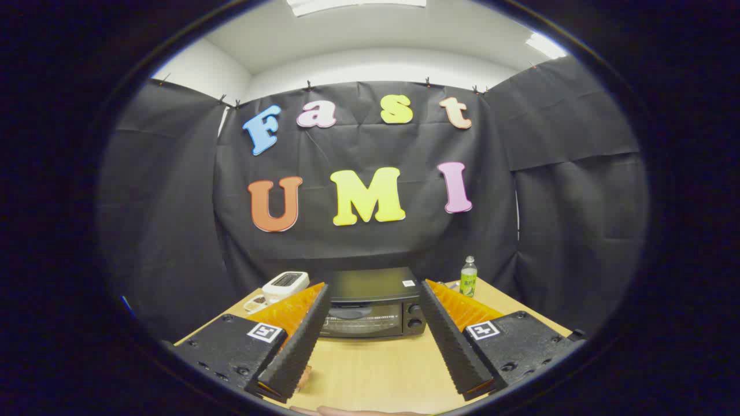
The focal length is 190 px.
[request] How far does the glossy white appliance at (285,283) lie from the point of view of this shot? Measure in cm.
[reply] 57.9
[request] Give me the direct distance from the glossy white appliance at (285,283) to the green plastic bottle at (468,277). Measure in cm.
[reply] 64.9
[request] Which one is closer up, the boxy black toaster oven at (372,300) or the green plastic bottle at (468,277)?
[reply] boxy black toaster oven
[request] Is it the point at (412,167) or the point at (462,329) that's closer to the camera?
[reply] point at (462,329)
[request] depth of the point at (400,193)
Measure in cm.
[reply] 91.1
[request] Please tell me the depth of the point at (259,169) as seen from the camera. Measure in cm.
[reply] 86.9
